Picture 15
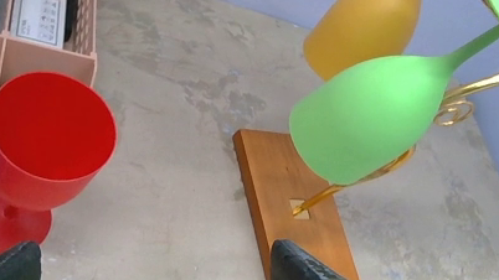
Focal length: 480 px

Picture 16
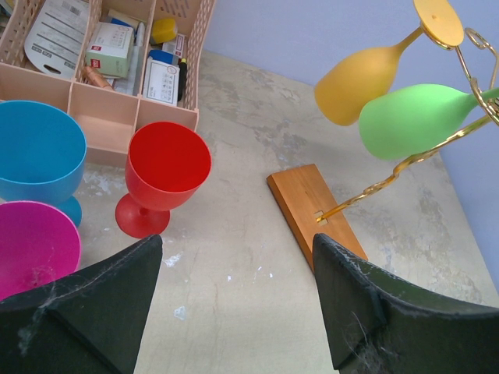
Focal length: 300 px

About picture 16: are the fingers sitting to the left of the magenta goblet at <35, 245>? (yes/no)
no
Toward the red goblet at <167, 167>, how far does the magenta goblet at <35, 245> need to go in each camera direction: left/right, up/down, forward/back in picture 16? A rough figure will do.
4 inches to the right, 3 inches up and 3 inches forward
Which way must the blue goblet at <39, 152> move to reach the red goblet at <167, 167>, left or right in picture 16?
right
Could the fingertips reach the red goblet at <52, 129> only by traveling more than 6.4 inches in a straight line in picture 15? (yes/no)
yes
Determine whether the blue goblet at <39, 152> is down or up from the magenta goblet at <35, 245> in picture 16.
up
